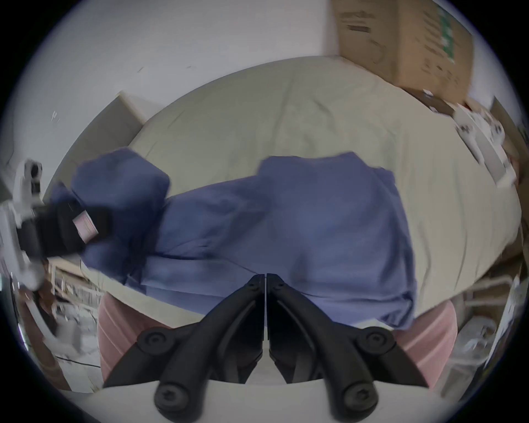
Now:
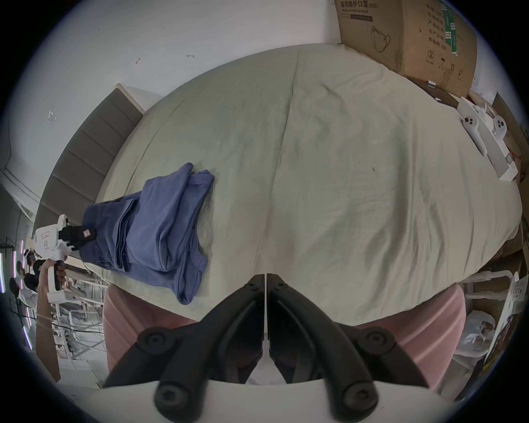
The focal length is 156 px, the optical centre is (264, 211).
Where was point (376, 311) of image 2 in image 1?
hidden
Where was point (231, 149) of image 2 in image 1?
[219, 166]
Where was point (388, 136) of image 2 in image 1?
[377, 152]
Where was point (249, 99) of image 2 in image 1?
[242, 114]
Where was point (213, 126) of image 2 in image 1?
[206, 142]
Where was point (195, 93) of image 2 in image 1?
[194, 106]
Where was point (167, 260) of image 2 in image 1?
moved
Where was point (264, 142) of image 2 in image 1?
[250, 160]
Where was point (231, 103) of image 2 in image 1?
[224, 118]
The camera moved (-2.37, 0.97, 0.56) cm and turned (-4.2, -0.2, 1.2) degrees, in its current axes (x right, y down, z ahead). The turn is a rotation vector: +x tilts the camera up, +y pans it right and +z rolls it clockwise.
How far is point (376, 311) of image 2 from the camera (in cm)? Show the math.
Match in image 1: hidden, so can't triangulate
Depth by eye ≈ 11.7 cm
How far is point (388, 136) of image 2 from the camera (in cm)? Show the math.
Match in image 1: (377, 152)
Lens distortion: too large to triangulate
Depth by eye ≈ 18.4 cm
